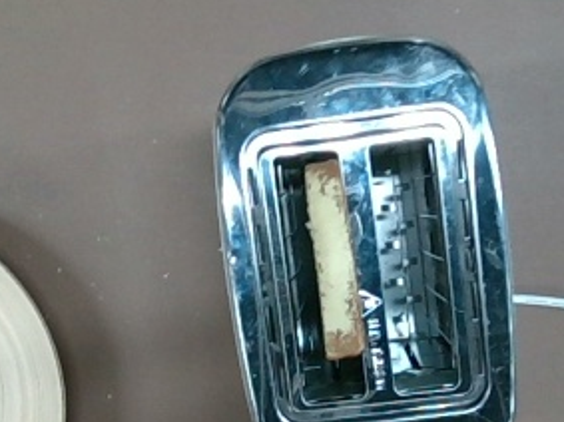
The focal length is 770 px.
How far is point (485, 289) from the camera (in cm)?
43.0
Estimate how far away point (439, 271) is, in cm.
44.0
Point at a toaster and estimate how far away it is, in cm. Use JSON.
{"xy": [355, 98], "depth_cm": 41.1}
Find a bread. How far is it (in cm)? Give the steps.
Position in the image: (335, 273)
Edges: (320, 162), (347, 358)
Size in pixels = sqrt((347 - 320)^2 + (358 - 162)^2) = 198 px
True size ≈ 11.2 cm
Distance = focal length * true size / size in pixels = 770 * 11.2 / 198 = 43.6 cm
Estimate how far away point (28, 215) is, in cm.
61.1
